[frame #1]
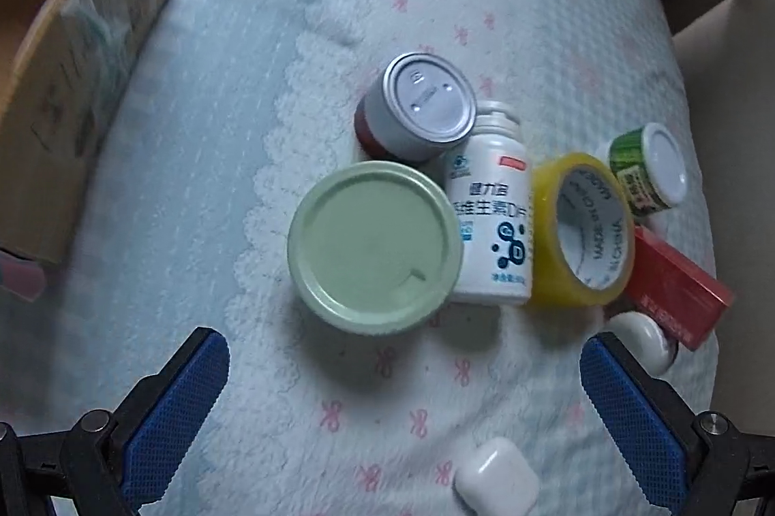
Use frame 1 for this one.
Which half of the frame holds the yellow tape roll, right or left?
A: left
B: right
B
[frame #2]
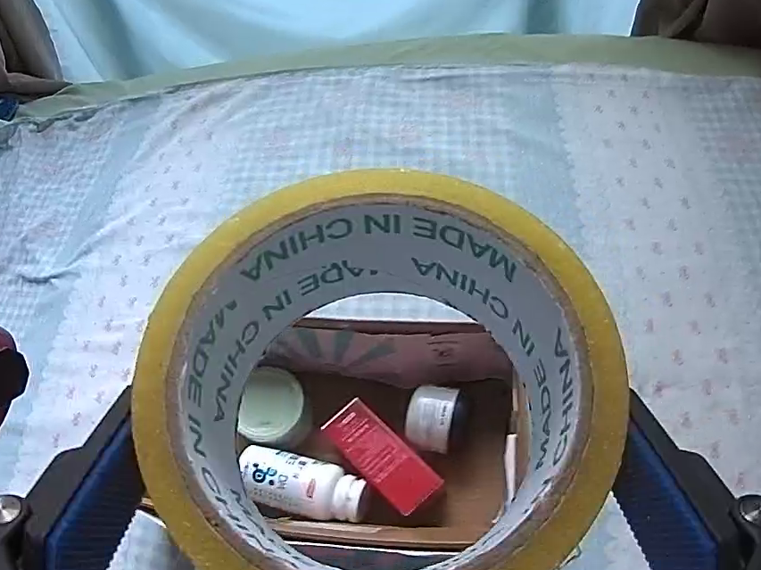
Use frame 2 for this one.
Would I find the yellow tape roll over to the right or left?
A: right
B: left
B
